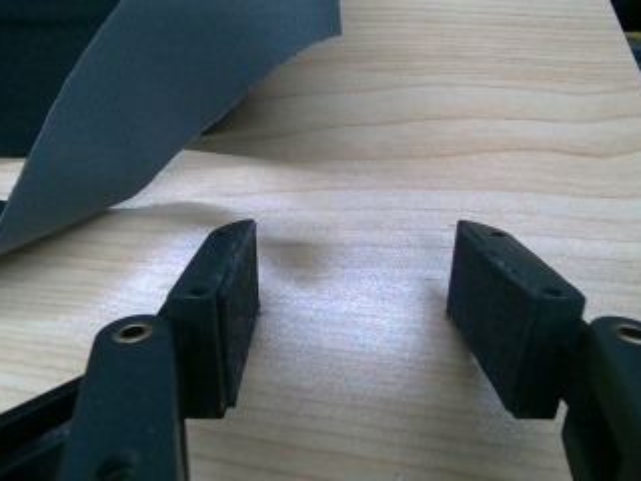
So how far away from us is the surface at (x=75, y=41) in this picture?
6.0 inches
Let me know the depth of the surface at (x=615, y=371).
2.2 inches
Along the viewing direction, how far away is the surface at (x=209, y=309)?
2.7 inches
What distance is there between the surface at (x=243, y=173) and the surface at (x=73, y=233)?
2.1 inches
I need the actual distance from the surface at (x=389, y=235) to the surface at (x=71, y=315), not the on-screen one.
3.5 inches
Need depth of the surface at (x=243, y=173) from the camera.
5.3 inches
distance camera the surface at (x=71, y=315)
4.5 inches
